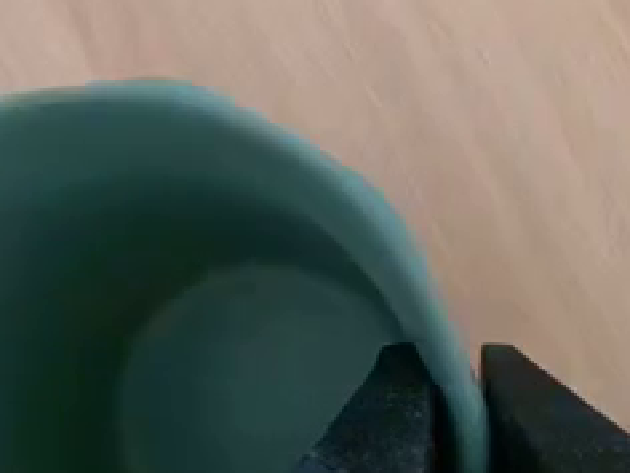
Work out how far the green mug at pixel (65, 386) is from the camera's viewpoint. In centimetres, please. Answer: Maybe 15.8cm.
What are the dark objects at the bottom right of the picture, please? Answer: Two gripper fingers
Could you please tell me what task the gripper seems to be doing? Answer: Gripping a cup by its rim
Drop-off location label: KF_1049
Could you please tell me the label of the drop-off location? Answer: The drop-off location label is KF_1049.
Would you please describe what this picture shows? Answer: A close-up, slightly blurry view shows two dark gripper fingers on either side of the rim of an empty teal-green cup, which sits on a light wood-look surface.
